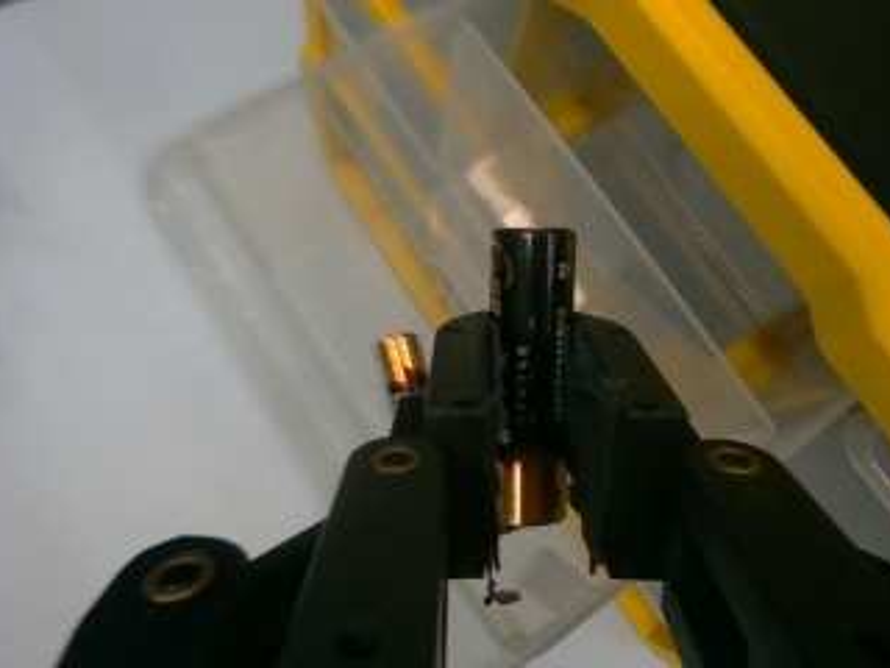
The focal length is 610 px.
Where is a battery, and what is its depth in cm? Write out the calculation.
Location: (532, 254)
Edge pixels: (532, 229), (532, 524)
Apparent span = 524 − 229 = 295 px
Actual span ≈ 4.6 cm
Distance from the camera = focal length × actual span ÷ apparent span = 610 × 4.6 ÷ 295 = 9.5 cm
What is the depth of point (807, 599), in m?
0.051
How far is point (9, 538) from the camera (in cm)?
35.5
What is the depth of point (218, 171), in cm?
43.0
